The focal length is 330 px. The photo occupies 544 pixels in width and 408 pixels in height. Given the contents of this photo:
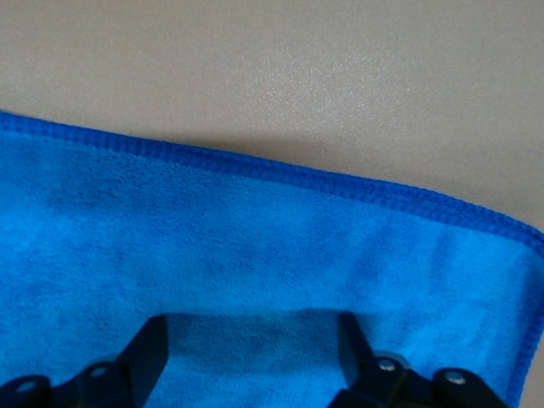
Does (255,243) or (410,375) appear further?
(255,243)

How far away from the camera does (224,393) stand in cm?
14.9

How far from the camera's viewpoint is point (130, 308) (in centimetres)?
14.1

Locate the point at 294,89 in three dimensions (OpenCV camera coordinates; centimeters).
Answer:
(0.8, -4.5, 12.7)

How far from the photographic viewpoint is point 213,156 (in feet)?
0.428

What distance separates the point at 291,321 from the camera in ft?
0.472

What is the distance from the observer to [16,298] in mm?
138

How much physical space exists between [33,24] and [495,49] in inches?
6.83

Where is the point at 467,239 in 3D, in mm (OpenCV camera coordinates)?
(81, 14, 136)

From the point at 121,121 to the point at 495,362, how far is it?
192 mm

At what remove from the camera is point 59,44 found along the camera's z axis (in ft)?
0.400

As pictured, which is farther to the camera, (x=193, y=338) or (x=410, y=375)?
(x=193, y=338)

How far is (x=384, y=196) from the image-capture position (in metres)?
0.132

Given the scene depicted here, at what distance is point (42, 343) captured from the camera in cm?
14.2

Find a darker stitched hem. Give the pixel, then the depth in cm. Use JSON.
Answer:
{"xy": [280, 172], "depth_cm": 13.2}

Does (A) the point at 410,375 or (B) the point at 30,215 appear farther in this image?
(B) the point at 30,215

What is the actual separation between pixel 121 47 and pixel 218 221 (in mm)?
76

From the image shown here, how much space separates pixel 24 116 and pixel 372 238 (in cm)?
14.8
